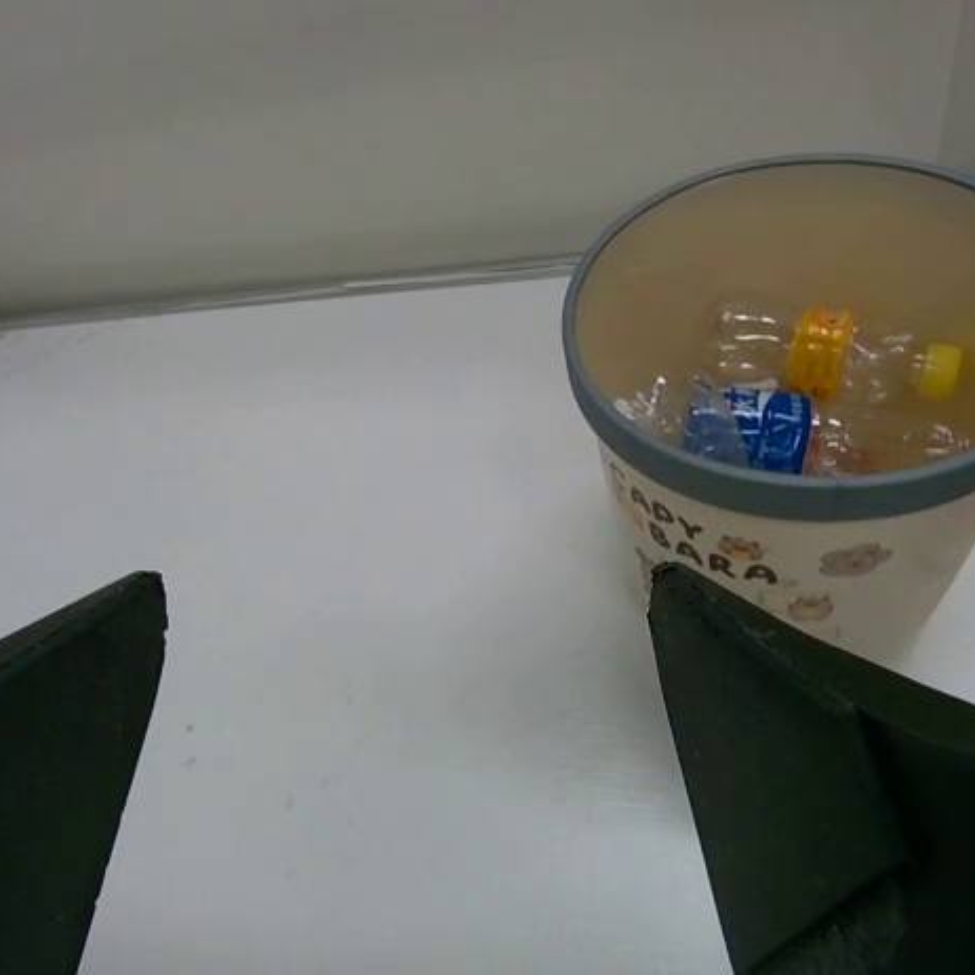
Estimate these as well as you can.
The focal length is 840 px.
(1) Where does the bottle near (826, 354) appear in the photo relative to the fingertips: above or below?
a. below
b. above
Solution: b.
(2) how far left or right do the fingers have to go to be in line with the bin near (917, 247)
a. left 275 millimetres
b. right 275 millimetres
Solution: b.
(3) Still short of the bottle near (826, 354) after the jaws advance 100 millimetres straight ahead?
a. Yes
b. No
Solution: a.
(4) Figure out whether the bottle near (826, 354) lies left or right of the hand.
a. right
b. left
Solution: a.
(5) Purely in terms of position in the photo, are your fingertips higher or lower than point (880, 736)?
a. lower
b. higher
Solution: b.
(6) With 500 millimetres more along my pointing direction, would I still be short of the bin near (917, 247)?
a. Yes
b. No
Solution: b.
